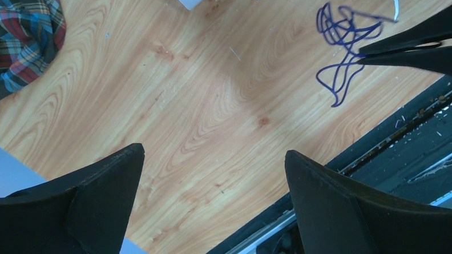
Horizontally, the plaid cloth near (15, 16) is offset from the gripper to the left.
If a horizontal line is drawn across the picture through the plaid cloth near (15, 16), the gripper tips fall below it.
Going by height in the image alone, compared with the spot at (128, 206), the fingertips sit higher.
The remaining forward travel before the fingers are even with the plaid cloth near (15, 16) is 8.3 inches.
